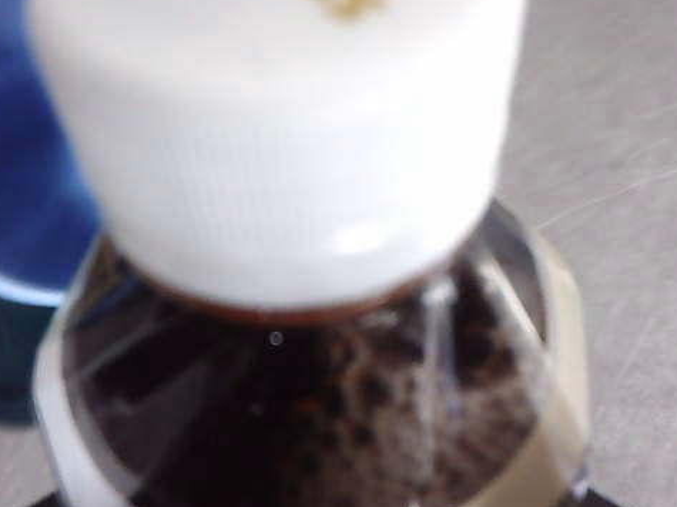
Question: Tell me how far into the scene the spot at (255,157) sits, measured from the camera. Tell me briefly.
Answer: Estimated at 76 millimetres.

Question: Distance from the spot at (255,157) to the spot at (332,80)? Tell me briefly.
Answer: Estimated: 16 millimetres.

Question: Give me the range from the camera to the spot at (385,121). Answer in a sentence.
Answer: The camera is 92 millimetres from the spot at (385,121).

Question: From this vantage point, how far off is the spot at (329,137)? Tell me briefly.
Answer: About 83 millimetres.

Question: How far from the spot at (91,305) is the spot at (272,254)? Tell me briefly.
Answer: Close to 23 millimetres.

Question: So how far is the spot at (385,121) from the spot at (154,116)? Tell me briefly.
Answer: Just about 33 millimetres.

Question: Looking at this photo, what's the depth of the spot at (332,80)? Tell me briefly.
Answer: Somewhere near 83 millimetres.

